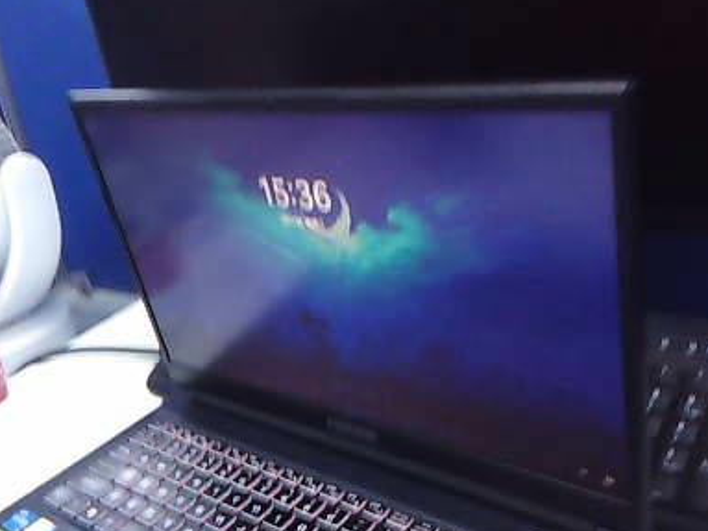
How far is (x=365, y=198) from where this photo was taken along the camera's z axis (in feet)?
1.393

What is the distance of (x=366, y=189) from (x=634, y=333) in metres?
0.141

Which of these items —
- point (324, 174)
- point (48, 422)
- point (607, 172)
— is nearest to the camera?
point (607, 172)

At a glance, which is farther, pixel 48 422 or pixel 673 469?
pixel 48 422

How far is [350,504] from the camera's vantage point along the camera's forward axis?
0.490 metres

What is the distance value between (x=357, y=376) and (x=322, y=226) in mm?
98

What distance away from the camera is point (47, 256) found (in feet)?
2.761

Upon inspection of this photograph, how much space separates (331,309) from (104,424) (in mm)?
264

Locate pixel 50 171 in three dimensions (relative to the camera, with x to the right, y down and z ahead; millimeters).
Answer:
(-383, -120, 1046)

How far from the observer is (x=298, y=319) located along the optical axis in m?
0.504

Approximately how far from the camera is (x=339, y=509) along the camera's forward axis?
48.8 centimetres

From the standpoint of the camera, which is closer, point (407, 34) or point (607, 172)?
point (607, 172)

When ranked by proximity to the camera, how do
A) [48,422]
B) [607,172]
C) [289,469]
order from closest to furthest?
[607,172]
[289,469]
[48,422]

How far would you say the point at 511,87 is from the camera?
0.351 m

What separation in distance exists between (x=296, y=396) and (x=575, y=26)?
271mm

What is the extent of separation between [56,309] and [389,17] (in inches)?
21.26

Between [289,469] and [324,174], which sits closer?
[324,174]

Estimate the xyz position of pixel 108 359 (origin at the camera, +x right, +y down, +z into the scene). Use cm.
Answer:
(-22.5, 8.6, 75.0)

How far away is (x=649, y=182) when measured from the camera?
1.645 ft

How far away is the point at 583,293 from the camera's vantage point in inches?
14.81

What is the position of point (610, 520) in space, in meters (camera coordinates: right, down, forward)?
(0.129, 0.129, 0.431)

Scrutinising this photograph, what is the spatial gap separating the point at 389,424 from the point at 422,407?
0.108 feet

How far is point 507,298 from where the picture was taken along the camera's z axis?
402 millimetres
